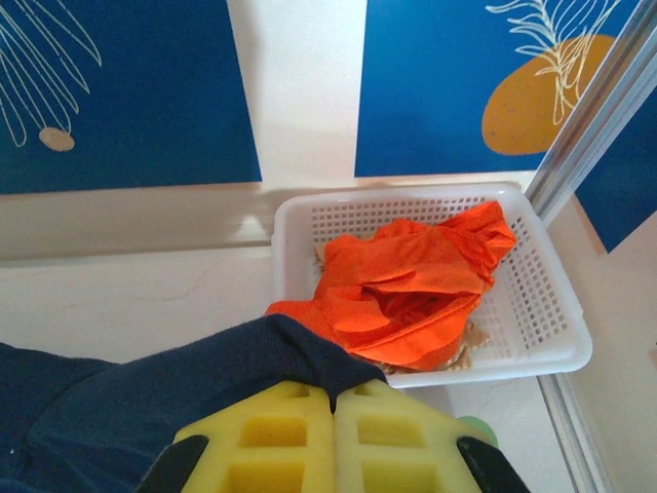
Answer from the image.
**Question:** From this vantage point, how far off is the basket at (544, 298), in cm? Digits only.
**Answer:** 50.0

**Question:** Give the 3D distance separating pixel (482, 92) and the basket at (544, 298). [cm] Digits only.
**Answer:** 26.1

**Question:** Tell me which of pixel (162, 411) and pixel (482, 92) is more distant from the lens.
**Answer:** pixel (482, 92)

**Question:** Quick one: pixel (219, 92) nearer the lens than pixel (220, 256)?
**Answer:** yes

